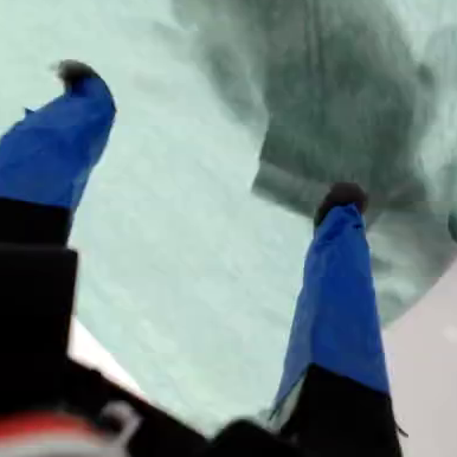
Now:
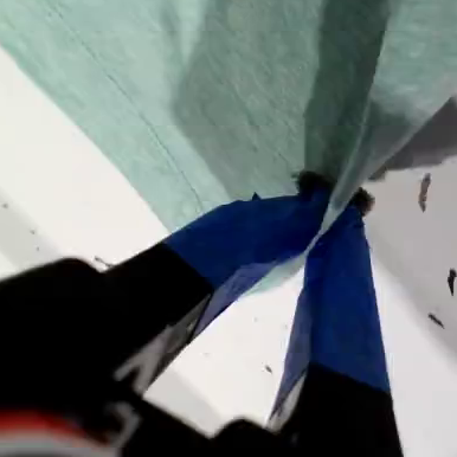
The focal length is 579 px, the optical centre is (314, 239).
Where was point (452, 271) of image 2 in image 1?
hidden
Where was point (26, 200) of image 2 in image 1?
[82, 336]
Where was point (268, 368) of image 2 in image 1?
hidden
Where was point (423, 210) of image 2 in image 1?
hidden
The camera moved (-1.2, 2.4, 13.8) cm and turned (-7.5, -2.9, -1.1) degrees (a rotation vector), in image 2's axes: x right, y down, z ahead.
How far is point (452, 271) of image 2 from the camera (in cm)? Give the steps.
Same point in image 1: hidden, so can't triangulate
Estimated depth ≈ 16.7 cm
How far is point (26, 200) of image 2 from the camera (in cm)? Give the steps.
Same point in image 1: (82, 336)
Lens distortion: small
With the camera's turn undone = (82, 336) rotated by (7.5, 2.9, 1.1) degrees = (117, 254)
Shift in x = 117 - 26 = 91 px
Pixels from centre = 117 - 314 = -197 px
Depth = (focal length · move right - pixels from centre · move ahead) / shift = (579 · (-1.2) - (-197) · 13.8) / 91 = (-694.8 - (-2718.6)) / 91 = 2023.8 / 91 = 22.2 cm
